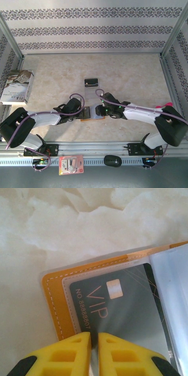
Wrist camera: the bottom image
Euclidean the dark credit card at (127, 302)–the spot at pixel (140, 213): 7 cm
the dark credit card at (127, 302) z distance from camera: 10 cm
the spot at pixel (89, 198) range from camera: 10 cm
